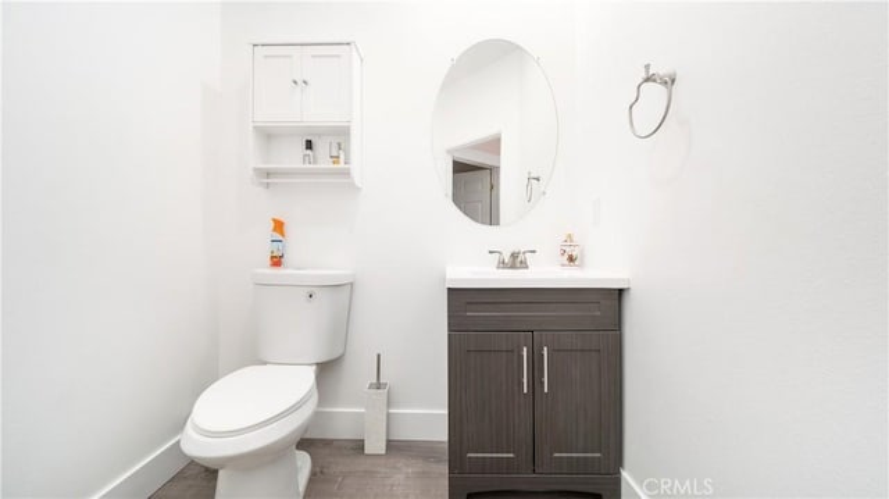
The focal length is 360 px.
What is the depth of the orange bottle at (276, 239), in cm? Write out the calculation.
Opposite edges: (277, 217), (276, 267)
Actual size ≈ 24.1 cm
Apparent size = √((277 - 276)² + (267 - 217)²) = 50 px
Depth = focal length × actual size / apparent size = 360 × 24.1 / 50 = 173.5 cm
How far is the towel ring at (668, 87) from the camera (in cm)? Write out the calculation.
Opposite edges: (668, 70), (642, 139)
Actual size ≈ 21.0 cm
Apparent size = √((668 - 642)² + (139 - 70)²) = 74 px
Depth = focal length × actual size / apparent size = 360 × 21.0 / 74 = 102.2 cm
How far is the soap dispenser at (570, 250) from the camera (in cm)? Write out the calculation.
Opposite edges: (569, 232), (569, 267)
Actual size ≈ 16.3 cm
Apparent size = 267 - 232 = 35 px
Depth = focal length × actual size / apparent size = 360 × 16.3 / 35 = 167.7 cm
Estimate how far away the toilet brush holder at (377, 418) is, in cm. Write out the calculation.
Opposite edges: (375, 382), (374, 455)
Actual size ≈ 33.4 cm
Apparent size = √((375 - 374)² + (455 - 382)²) = 73 px
Depth = focal length × actual size / apparent size = 360 × 33.4 / 73 = 164.7 cm
